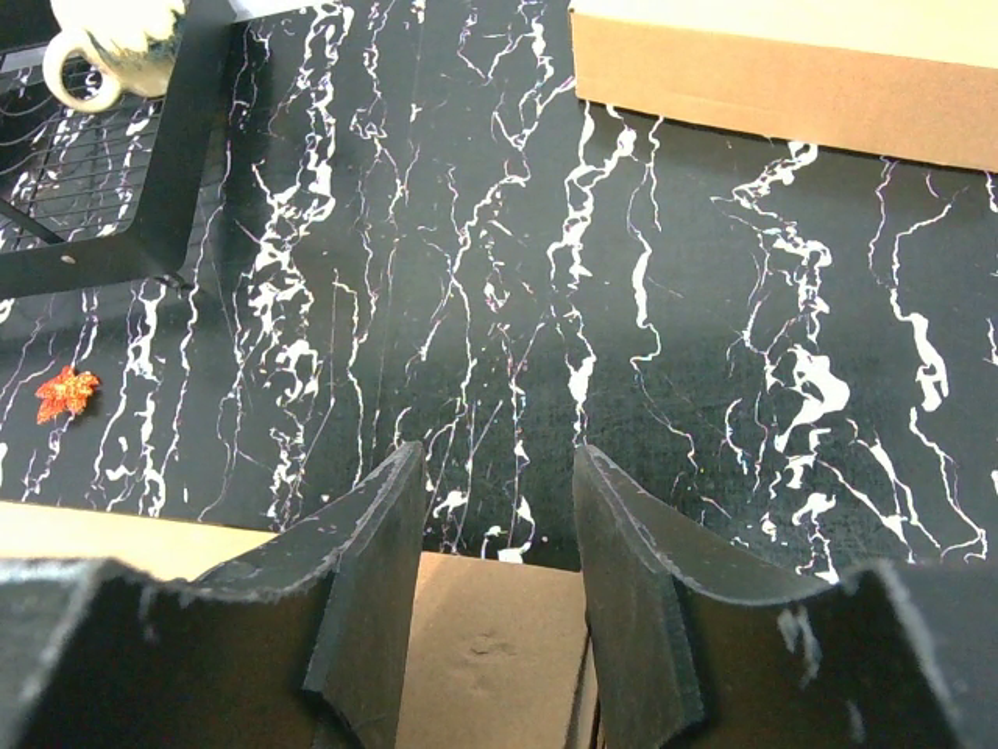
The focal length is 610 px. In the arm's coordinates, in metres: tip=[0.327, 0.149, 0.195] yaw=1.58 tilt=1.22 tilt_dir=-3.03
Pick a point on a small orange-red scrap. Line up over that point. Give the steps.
Small orange-red scrap: pixel (67, 390)
Spot straight below the gripper: (596, 531)
Offset right in the image ~ -0.373 m
Offset up in the image ~ 0.107 m
Image right, in the arm's axes = (cos(yaw), sin(yaw)) = (cos(1.58), sin(1.58)) = (-0.009, 1.000)
Image up, in the arm's axes = (-sin(yaw), cos(yaw)) = (-1.000, -0.009)
Move = offset right * image right + offset up * image up = -0.373 * (-0.009, 1.000) + 0.107 * (-1.000, -0.009) = (-0.104, -0.374) m
New position = tip + move = (0.327, 0.149) + (-0.104, -0.374) = (0.223, -0.225) m
Length of the move = sqrt((-0.104)**2 + (-0.374)**2) = 0.388 m
Lined up already (within 0.02 m)? 0.388 >= 0.02, so no
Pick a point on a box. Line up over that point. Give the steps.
Box: pixel (881, 77)
Spot straight below the gripper: (596, 531)
Offset right in the image ~ 0.164 m
Offset up in the image ~ 0.215 m
Image right, in the arm's axes = (cos(yaw), sin(yaw)) = (cos(1.58), sin(1.58)) = (-0.009, 1.000)
Image up, in the arm's axes = (-sin(yaw), cos(yaw)) = (-1.000, -0.009)
Move = offset right * image right + offset up * image up = 0.164 * (-0.009, 1.000) + 0.215 * (-1.000, -0.009) = (-0.216, 0.162) m
New position = tip + move = (0.327, 0.149) + (-0.216, 0.162) = (0.111, 0.311) m
Length of the move = sqrt((-0.216)**2 + 0.162**2) = 0.270 m
Lined up already (within 0.02 m)? 0.270 >= 0.02, so no
